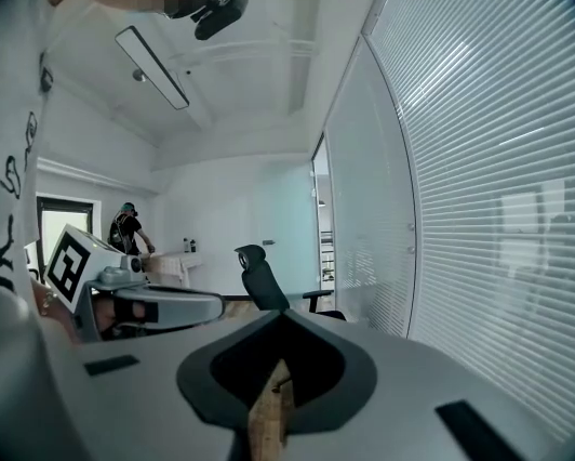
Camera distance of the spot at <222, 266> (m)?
The spot at <222, 266> sits about 2.67 m away.

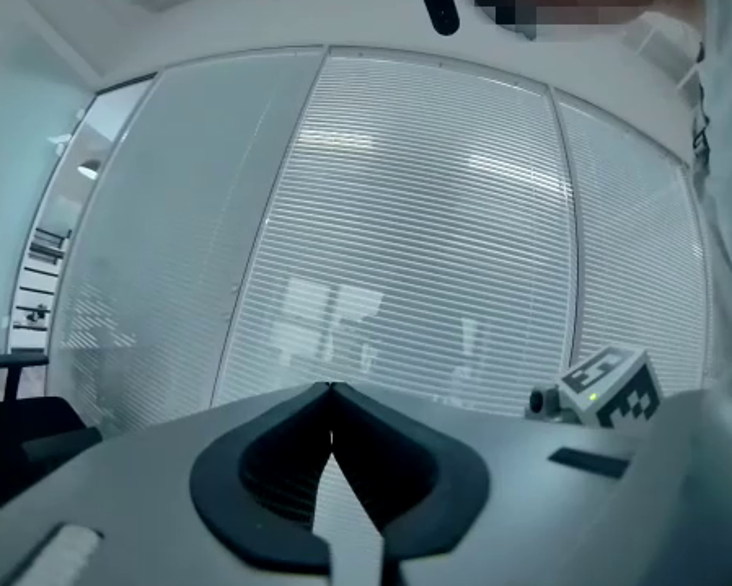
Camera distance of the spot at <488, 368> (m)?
The spot at <488, 368> sits about 0.71 m away.

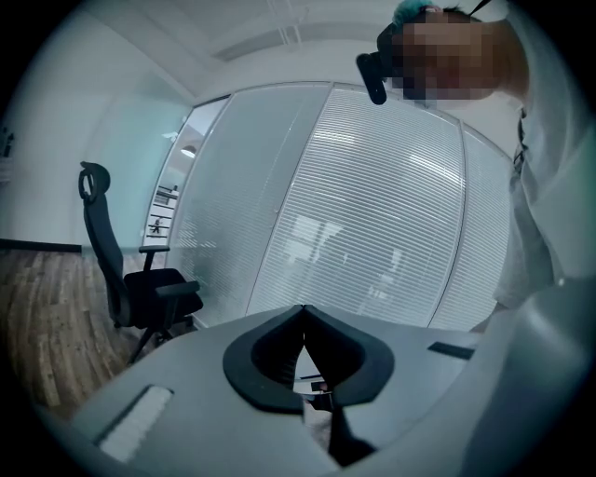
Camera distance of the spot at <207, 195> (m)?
The spot at <207, 195> sits about 1.06 m away.

